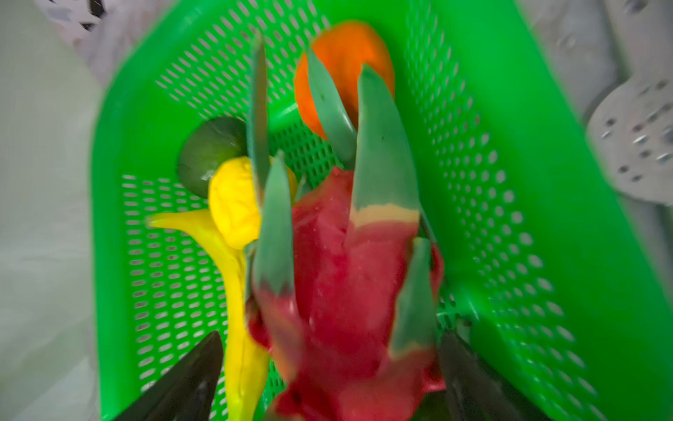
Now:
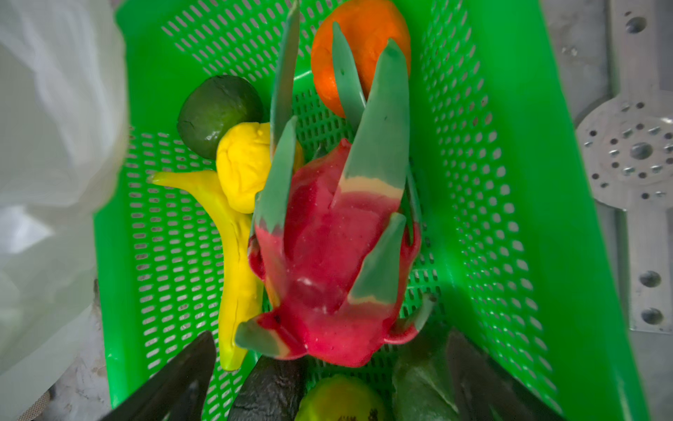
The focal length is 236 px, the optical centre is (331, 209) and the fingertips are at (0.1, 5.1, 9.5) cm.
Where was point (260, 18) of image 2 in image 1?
[244, 59]
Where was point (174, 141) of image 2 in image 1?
[174, 185]
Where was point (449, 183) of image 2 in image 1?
[453, 196]
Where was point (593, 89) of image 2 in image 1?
[601, 75]
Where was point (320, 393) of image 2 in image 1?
out of view
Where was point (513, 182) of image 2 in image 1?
[518, 187]
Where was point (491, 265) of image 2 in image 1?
[511, 285]
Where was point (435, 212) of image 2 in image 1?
[441, 229]
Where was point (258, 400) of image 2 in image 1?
out of view
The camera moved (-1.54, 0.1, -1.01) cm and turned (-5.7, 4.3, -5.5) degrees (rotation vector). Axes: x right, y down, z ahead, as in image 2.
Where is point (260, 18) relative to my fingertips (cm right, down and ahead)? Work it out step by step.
Match in image 1: (244, 59)
Lens distortion: small
Without the rotation = (244, 59) rotated by (5.7, -4.3, 5.5) degrees = (233, 9)
Shift in x = 233 − 260 = -27 px
Pixels from centre = 233 − 331 = -98 px
Depth = (focal length × move right − pixels from centre × move ahead) / shift = (236 × (-1.54) − (-98) × (-1.01)) / (-27) = (-363.44 − 98.98) / (-27) = -462.42 / (-27) = 17.1 cm
Right of the camera ≈ -5.2 cm
Down from the camera ≈ -13.0 cm
From the fingertips = (right, down, depth) − fingertips = (-5.2, -13.0, 17.1) − (0.1, 5.1, 9.5) = (-5.3, -18.1, 7.6) cm
Would the fingertips close on that exact spot? no
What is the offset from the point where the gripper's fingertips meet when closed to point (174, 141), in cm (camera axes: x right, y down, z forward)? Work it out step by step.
Match in image 1: (174, 185)
Lens distortion: small
Without the rotation = (174, 185) rotated by (5.7, -4.3, 5.5) degrees = (148, 142)
Shift in x = 148 − 174 = -26 px
Pixels from centre = 148 − 331 = -183 px
Depth = (focal length × move right − pixels from centre × move ahead) / shift = (236 × (-1.54) − (-183) × (-1.01)) / (-26) = (-363.44 − 184.83) / (-26) = -548.27 / (-26) = 21.1 cm
Right of the camera ≈ -14.1 cm
Down from the camera ≈ -5.7 cm
From the fingertips = (right, down, depth) − fingertips = (-14.1, -5.7, 21.1) − (0.1, 5.1, 9.5) = (-14.2, -10.8, 11.6) cm
Would the fingertips close on that exact spot? no
